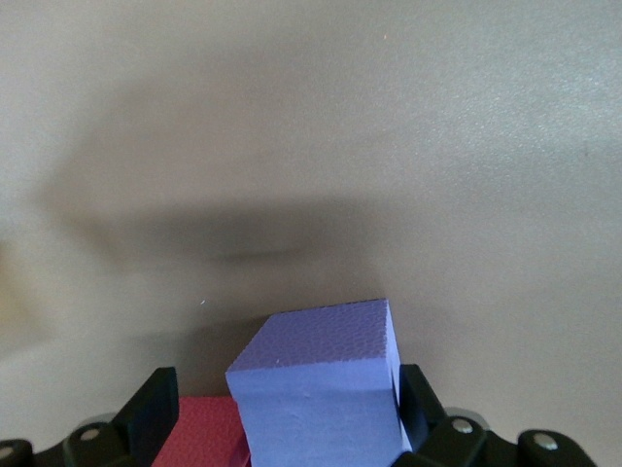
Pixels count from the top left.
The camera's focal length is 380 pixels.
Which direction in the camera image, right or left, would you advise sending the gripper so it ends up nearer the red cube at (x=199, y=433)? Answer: left
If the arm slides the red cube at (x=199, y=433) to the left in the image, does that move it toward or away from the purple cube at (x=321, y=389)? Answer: away from
